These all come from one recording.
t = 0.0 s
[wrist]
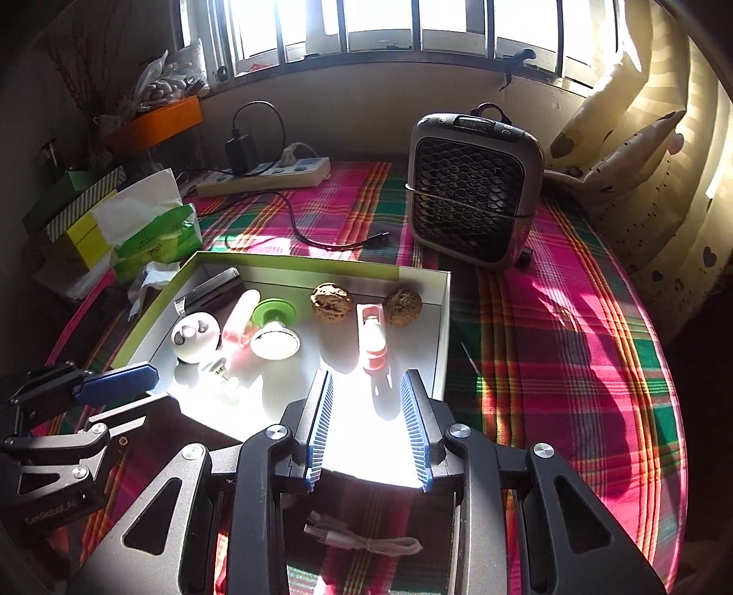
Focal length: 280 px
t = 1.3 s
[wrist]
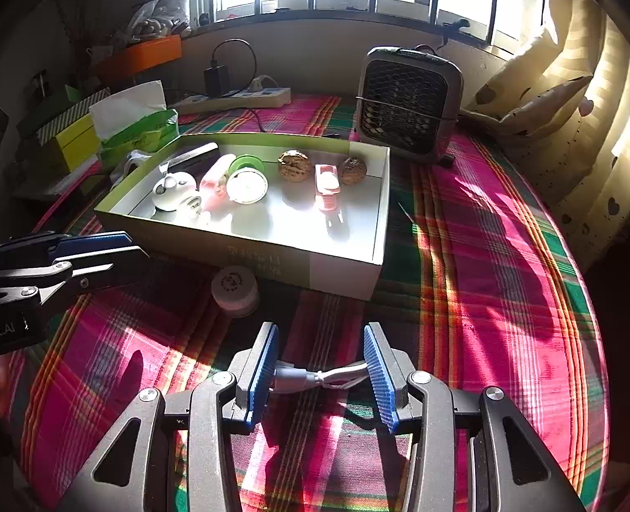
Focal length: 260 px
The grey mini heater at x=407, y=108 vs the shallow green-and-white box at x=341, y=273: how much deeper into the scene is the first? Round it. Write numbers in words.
Nine centimetres.
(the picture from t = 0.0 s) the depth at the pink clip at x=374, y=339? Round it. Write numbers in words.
Eighteen centimetres.
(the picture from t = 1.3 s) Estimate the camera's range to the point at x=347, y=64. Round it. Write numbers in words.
Forty-six centimetres.
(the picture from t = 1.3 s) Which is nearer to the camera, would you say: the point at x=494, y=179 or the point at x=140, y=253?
The point at x=140, y=253.
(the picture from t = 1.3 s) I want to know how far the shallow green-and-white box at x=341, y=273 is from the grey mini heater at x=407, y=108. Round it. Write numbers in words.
Twenty-one centimetres.
